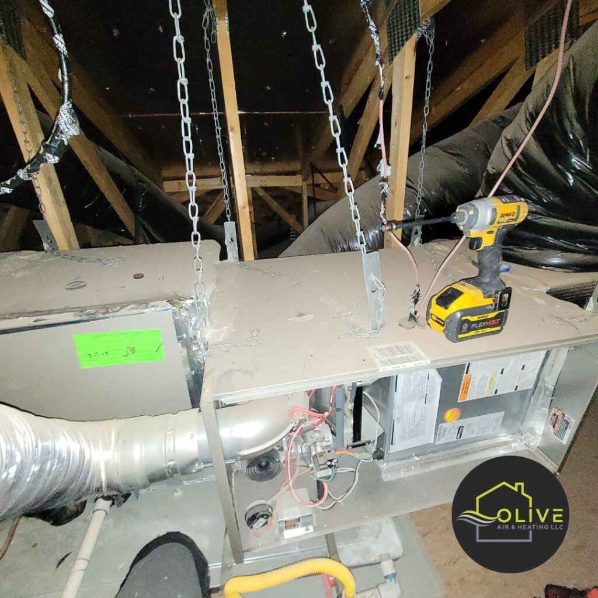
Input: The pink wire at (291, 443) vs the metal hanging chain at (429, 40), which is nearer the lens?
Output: The pink wire.
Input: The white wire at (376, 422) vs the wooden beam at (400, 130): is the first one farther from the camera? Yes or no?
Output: No.
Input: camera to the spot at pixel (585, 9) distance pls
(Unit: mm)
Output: 1214 millimetres.
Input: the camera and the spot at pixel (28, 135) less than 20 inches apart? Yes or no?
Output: No.
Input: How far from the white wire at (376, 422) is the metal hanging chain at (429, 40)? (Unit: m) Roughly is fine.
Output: 1.13 metres.
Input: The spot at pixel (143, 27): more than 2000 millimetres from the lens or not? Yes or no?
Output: No.
